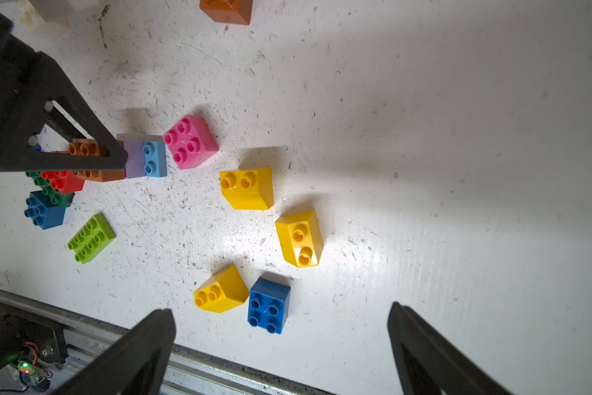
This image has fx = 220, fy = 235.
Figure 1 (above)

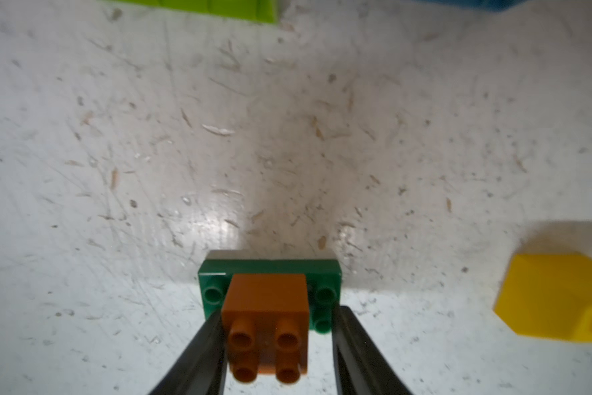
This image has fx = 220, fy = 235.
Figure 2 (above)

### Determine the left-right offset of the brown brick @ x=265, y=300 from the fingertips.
Just about 5 mm to the left.

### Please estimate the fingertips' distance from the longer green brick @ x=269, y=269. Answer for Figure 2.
Approximately 21 mm.

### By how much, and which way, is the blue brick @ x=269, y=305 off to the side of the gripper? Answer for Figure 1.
Best guess: 7 mm to the left.

